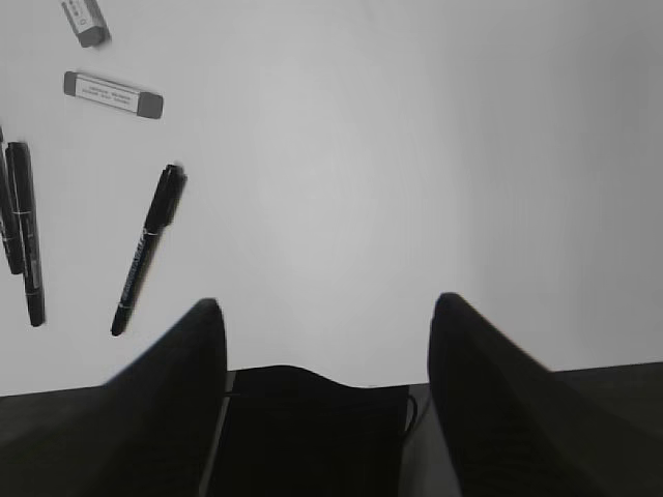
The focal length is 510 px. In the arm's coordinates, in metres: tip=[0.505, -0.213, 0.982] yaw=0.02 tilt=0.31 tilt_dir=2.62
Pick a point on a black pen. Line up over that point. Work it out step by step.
Black pen: pixel (171, 181)
Going straight down, the gripper lands at: (410, 186)
Error right in the image ≈ -0.155 m
Error up in the image ≈ -0.001 m
Image right, in the arm's axes = (cos(yaw), sin(yaw)) = (cos(0.02), sin(0.02)) = (1.000, 0.020)
Image up, in the arm's axes = (-sin(yaw), cos(yaw)) = (-0.020, 1.000)
Move = error right * image right + error up * image up = -0.155 * (1.000, 0.020) + (-0.001) * (-0.020, 1.000) = (-0.155, -0.004) m
Target = tip + move = (0.505, -0.213) + (-0.155, -0.004) = (0.350, -0.217) m
Distance to move = sqrt((-0.155)^2 + (-0.004)^2) = 0.155 m
Already lined up (within 0.02 m)? 0.155 >= 0.02, so no
